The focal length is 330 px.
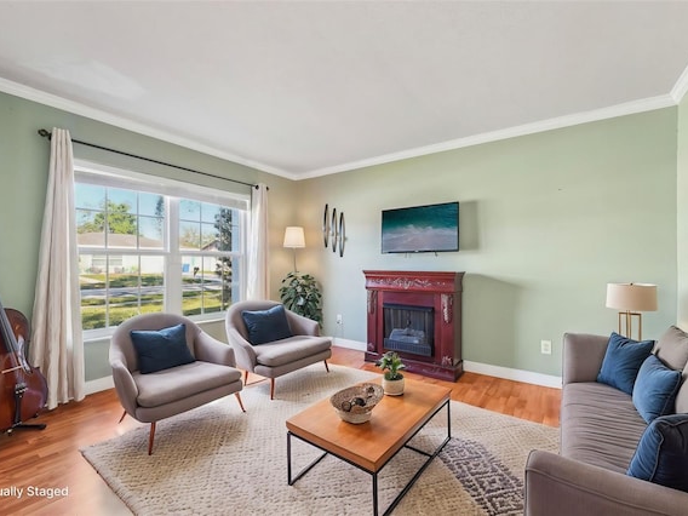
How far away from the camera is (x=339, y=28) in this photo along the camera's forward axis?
6.46 ft

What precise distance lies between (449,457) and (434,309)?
5.89 ft

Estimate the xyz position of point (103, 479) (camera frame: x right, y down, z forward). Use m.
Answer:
(-1.40, 1.29, 1.91)

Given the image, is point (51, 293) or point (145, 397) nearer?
point (145, 397)

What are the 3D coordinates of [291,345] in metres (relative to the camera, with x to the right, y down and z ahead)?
(-0.52, 0.86, 3.20)

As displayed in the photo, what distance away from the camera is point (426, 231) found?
12.9 feet

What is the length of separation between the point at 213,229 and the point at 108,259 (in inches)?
48.0

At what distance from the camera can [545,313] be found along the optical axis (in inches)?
130

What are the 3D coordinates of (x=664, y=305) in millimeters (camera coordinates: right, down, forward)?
(2753, 410, 2797)

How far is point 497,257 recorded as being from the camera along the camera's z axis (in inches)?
141

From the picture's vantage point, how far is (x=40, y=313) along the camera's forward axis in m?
2.73

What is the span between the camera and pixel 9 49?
221cm

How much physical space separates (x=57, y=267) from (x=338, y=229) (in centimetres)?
317

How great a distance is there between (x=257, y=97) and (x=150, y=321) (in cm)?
214

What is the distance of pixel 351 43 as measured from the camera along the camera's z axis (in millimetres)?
2099

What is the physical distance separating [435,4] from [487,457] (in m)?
2.70

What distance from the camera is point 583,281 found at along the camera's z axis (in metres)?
3.12

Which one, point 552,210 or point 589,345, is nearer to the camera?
point 589,345

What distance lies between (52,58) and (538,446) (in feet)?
14.1

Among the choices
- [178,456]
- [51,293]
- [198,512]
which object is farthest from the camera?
[51,293]

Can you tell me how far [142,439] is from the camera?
230 centimetres

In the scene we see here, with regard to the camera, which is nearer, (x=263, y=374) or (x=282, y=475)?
(x=282, y=475)

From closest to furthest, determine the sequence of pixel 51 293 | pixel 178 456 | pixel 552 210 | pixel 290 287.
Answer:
1. pixel 178 456
2. pixel 51 293
3. pixel 552 210
4. pixel 290 287
